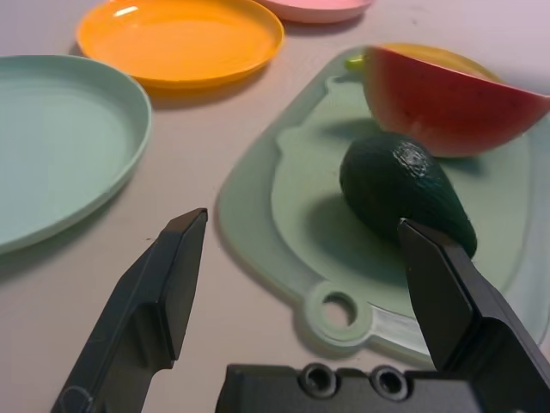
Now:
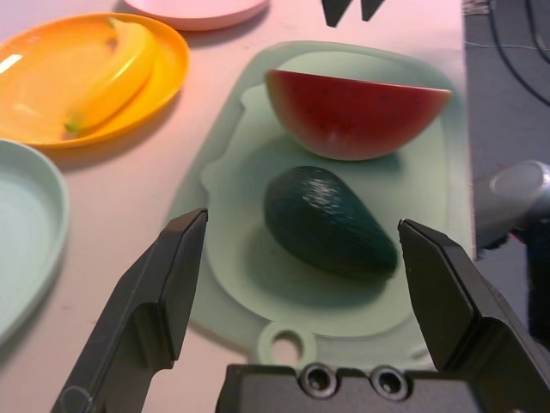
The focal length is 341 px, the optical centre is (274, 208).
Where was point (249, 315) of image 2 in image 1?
[304, 268]
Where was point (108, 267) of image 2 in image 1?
[173, 195]
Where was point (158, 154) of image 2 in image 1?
[239, 112]
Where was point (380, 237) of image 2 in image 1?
[462, 214]
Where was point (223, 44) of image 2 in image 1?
[316, 36]
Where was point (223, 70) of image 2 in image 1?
[313, 57]
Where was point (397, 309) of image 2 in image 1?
hidden
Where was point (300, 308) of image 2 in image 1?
[358, 274]
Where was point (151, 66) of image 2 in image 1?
[247, 39]
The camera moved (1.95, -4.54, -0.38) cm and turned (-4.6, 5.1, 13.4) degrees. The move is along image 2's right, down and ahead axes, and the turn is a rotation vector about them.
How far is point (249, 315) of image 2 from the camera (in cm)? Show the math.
Same point in image 1: (304, 268)
Lens distortion: small
Corrected for the turn = (304, 268) rotated by (4.6, -5.1, -13.4) degrees = (283, 235)
Parallax in y = 235 - 315 = -80 px
Pixels from centre = 235 - 208 = 27 px
Depth = (focal length × move down - pixels from centre × move ahead) / parallax = (341 × (-4.54) - 27 × (-0.38)) / (-80) = (-1548.14 - (-10.26)) / (-80) = -1537.88 / (-80) = 19.2 cm
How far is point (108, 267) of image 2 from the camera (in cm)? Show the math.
Same point in image 1: (173, 195)
Lens distortion: small
Corrected for the turn = (173, 195) rotated by (4.6, -5.1, -13.4) degrees = (135, 195)
Parallax in y = 195 - 267 = -72 px
Pixels from centre = 195 - 208 = -13 px
Depth = (focal length × move down - pixels from centre × move ahead) / parallax = (341 × (-4.54) - (-13) × (-0.38)) / (-72) = (-1548.14 - 4.94) / (-72) = -1553.08 / (-72) = 21.6 cm
